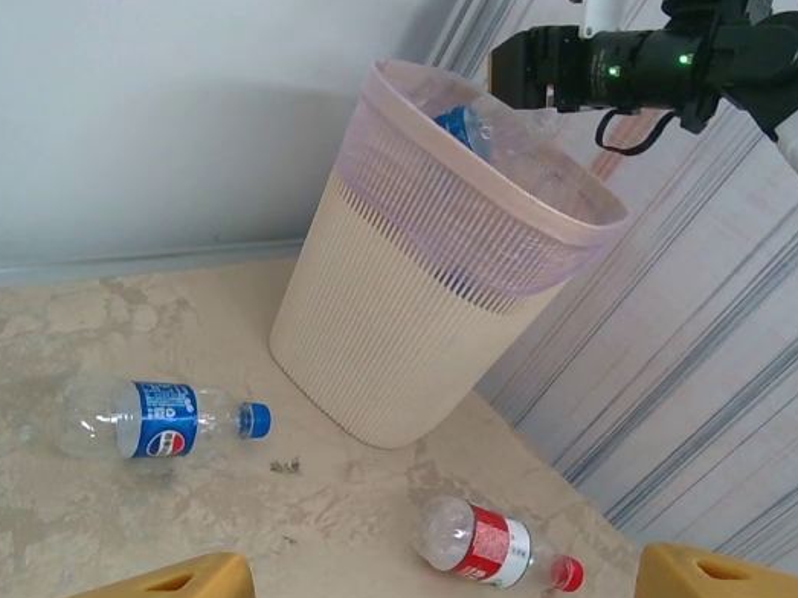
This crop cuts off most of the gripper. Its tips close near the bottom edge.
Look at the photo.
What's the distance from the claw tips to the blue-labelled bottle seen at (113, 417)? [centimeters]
39.0
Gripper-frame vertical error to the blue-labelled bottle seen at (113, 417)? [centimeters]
14.7 down
